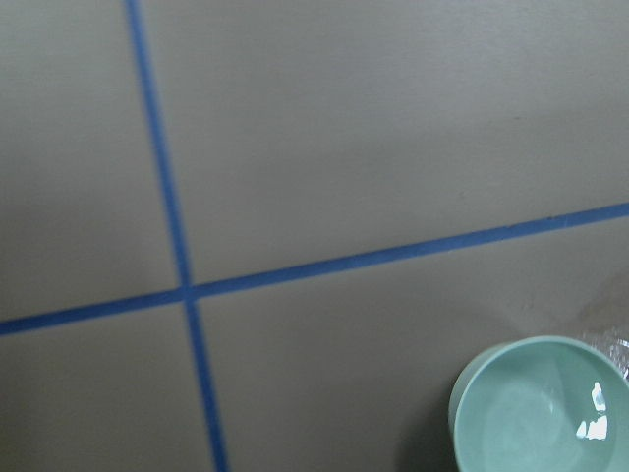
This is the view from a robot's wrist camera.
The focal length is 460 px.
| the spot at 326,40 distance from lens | 0.32 meters. |
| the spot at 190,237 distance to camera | 0.30 meters. |
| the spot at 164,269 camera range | 0.30 meters. |
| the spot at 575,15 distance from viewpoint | 0.33 meters. |
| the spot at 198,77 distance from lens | 0.31 meters. |
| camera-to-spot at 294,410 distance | 0.30 meters. |
